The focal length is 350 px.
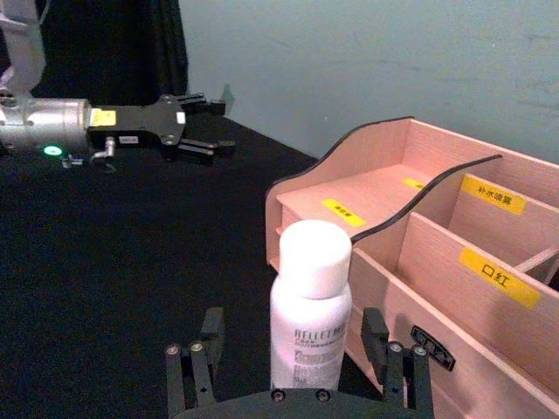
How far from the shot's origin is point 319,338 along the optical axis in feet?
0.57

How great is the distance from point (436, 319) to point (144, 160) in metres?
0.56

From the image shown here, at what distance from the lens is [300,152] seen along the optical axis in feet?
2.20

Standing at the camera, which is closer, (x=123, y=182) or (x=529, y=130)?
(x=529, y=130)

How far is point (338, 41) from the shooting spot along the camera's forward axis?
0.52 m

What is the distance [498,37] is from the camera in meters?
0.35

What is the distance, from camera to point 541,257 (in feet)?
0.74

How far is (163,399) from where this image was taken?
0.808 feet

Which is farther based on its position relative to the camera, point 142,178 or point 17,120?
point 142,178

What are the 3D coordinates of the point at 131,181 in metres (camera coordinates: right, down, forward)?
(-0.233, -0.046, 0.548)

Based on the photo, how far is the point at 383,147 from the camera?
1.255 ft

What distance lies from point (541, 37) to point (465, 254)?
0.25 m

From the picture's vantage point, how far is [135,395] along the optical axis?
0.816ft

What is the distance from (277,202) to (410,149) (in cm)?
17.3

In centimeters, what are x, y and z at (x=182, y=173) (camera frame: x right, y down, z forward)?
(-15.9, -6.1, 58.0)

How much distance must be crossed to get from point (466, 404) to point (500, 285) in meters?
0.07

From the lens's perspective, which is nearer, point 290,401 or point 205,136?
point 290,401

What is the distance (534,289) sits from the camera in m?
0.20

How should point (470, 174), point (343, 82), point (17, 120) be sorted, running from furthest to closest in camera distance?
1. point (343, 82)
2. point (17, 120)
3. point (470, 174)

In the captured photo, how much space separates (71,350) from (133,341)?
0.05 m

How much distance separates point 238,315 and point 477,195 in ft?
0.76

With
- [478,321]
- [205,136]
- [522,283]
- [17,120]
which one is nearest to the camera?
[522,283]

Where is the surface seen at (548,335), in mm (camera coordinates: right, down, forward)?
(158, 74, 199)
